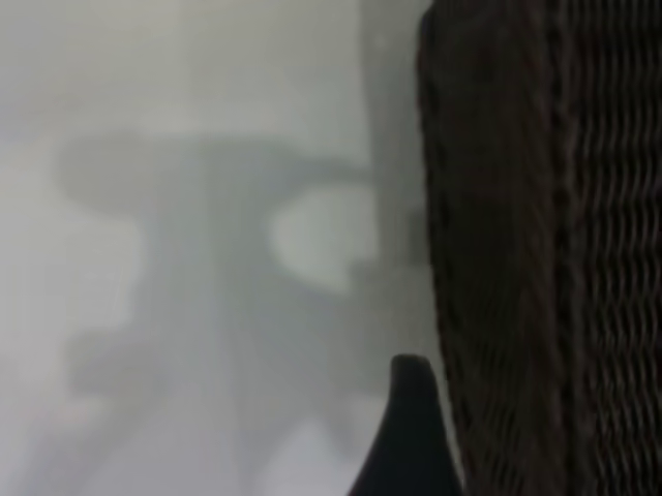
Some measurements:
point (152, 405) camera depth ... 26cm.
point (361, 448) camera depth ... 28cm.
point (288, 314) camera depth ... 27cm.
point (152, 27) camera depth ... 25cm.
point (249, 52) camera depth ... 26cm.
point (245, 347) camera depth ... 26cm.
